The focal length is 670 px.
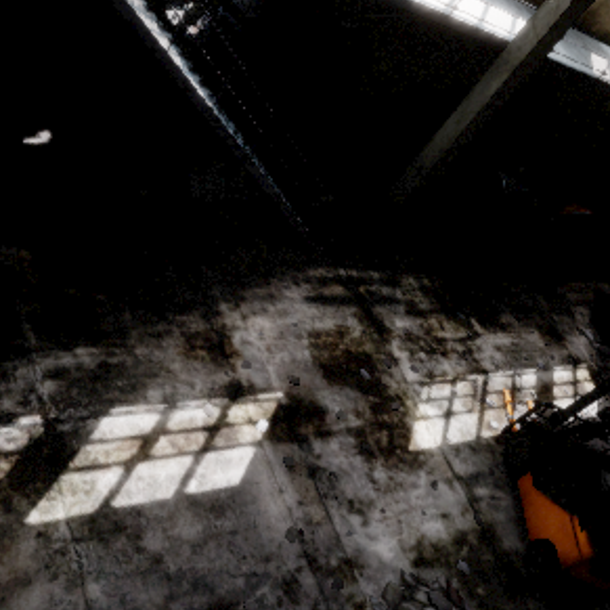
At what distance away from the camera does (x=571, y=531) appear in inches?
375

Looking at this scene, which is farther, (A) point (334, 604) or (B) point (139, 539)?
(A) point (334, 604)

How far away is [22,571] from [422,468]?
234 inches

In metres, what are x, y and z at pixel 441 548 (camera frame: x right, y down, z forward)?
(1.88, 3.42, 9.36)

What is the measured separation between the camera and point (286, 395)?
9.65m

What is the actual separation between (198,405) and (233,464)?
904 millimetres

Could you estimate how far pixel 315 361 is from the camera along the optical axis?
10.4 metres

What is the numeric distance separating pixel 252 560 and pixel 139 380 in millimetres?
2619

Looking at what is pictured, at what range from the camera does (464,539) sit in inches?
382

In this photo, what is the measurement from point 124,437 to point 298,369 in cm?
312

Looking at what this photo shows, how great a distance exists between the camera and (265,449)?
28.9 feet

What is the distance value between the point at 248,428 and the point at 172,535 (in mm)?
1917

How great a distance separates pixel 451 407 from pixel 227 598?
18.5 feet

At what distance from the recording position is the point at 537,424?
11526 millimetres

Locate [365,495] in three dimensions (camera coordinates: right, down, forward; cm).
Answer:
(82, 266, 923)

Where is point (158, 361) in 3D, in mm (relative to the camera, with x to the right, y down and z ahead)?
(-1964, 771, 8802)

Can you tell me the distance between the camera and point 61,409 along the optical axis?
7618 millimetres

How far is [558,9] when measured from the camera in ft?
38.2

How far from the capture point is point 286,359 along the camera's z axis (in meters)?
10.1
